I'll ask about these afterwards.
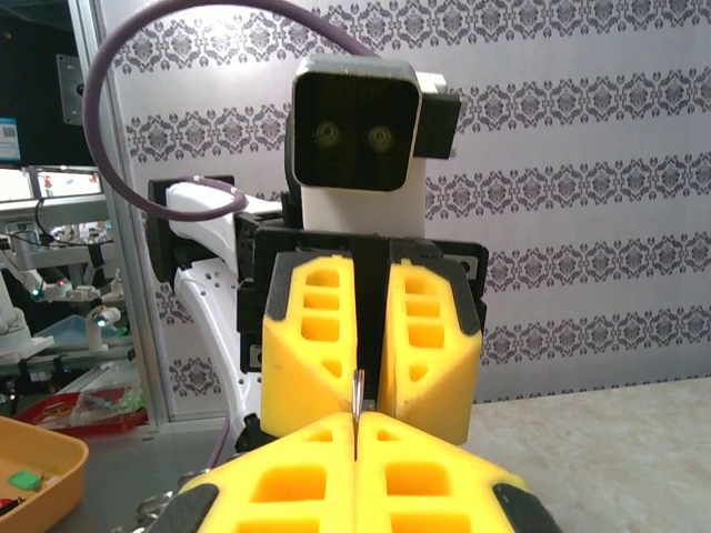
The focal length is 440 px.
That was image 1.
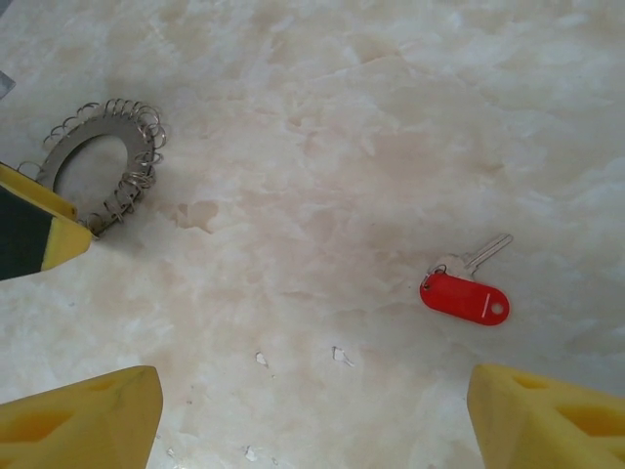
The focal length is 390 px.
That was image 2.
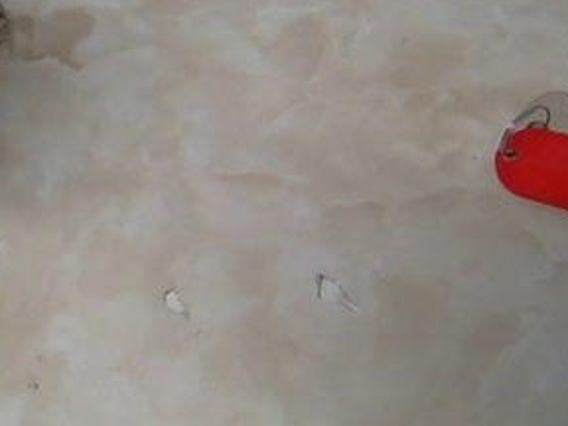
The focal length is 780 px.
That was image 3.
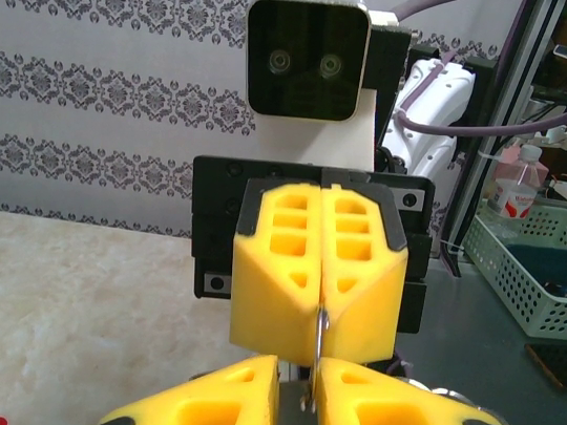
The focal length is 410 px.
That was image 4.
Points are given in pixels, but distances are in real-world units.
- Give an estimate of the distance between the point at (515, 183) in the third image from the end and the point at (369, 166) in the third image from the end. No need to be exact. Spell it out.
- nine centimetres
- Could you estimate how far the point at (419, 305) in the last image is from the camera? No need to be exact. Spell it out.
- seventeen centimetres
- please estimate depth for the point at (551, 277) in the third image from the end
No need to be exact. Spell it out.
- twenty-one centimetres
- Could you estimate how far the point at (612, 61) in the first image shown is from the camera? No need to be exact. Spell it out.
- sixty-nine centimetres
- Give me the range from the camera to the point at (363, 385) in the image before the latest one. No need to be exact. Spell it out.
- twenty-two centimetres
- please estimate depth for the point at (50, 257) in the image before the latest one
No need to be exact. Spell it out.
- twenty-seven centimetres
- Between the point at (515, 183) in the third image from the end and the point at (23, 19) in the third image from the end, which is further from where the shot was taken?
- the point at (23, 19) in the third image from the end
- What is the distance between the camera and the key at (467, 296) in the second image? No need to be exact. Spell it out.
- twenty-two centimetres
